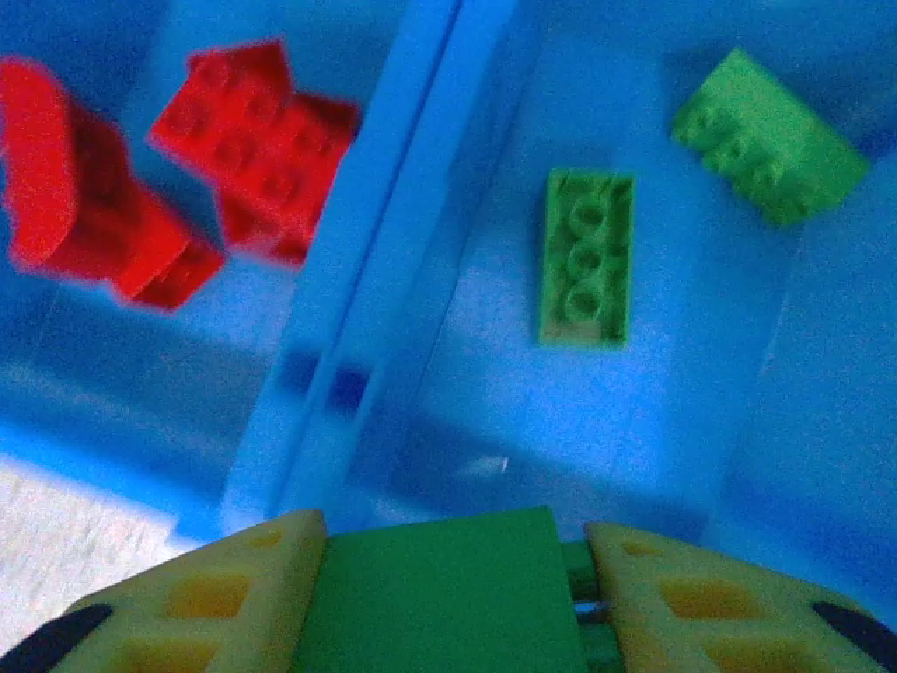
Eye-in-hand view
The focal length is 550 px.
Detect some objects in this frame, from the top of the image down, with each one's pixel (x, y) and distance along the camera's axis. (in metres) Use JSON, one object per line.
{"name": "red toy brick", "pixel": [271, 154], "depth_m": 0.156}
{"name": "red toy brick", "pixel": [76, 206], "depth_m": 0.160}
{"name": "blue plastic bin", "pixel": [749, 411], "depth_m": 0.216}
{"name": "blue plastic bin", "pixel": [192, 414], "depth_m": 0.219}

